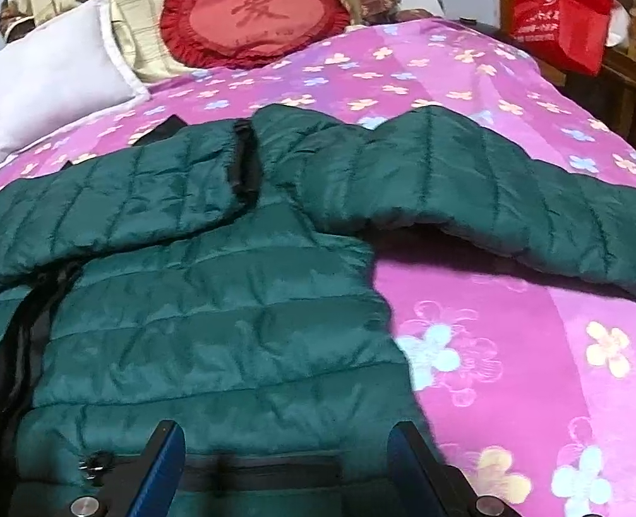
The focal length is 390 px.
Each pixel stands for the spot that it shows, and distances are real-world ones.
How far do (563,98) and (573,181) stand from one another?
1.210 ft

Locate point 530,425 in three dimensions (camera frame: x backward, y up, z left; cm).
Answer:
(-16.0, -7.7, -10.8)

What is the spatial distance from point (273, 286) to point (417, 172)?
0.343 feet

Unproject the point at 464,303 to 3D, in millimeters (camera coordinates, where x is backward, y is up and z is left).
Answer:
(-221, -24, -88)

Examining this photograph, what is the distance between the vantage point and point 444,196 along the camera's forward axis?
204mm

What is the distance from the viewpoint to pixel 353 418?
5.74 inches

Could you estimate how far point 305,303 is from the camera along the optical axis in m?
0.19

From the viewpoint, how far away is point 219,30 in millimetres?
815

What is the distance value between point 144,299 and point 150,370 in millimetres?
54

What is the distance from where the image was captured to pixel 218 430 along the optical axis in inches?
5.69

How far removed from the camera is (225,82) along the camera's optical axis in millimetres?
647

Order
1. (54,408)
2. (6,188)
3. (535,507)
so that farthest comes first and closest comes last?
(6,188) > (54,408) > (535,507)

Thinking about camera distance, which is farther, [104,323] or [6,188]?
[6,188]

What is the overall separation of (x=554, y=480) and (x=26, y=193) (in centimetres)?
45.7

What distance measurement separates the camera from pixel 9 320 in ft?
0.70

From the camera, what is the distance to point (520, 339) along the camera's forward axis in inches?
7.79

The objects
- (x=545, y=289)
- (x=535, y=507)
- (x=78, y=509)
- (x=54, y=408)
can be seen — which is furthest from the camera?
(x=545, y=289)

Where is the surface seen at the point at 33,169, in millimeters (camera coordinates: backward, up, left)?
(-523, 177, 470)

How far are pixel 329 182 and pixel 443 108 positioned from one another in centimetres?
13.8

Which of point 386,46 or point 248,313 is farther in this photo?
point 386,46

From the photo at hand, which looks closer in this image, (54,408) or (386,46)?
(54,408)

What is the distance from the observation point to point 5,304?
0.748ft

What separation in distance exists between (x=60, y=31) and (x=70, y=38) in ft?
0.14
